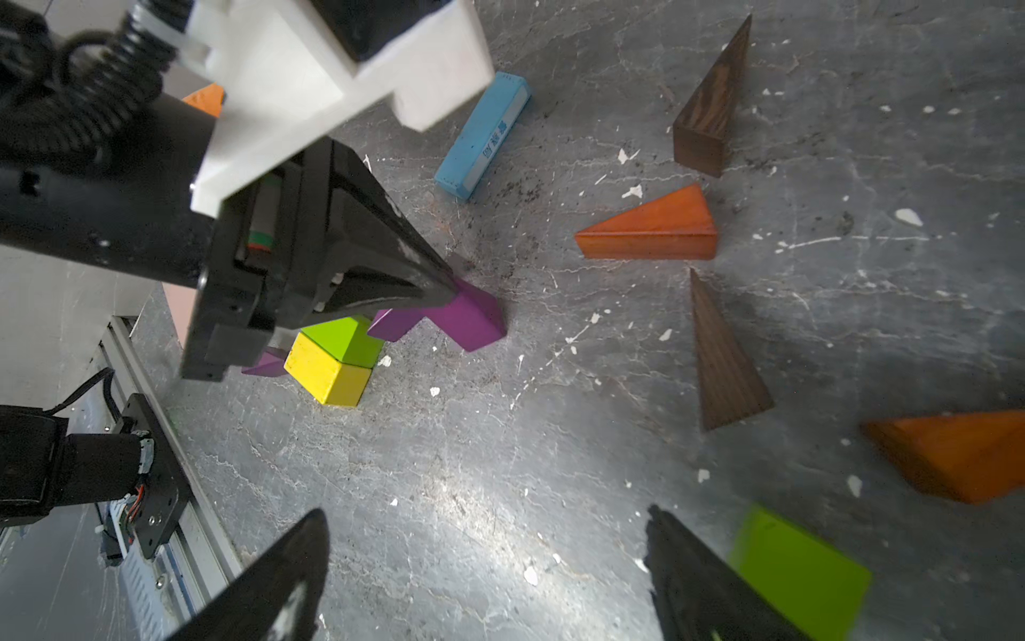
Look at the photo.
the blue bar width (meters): 0.03
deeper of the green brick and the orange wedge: orange wedge
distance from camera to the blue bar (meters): 0.25
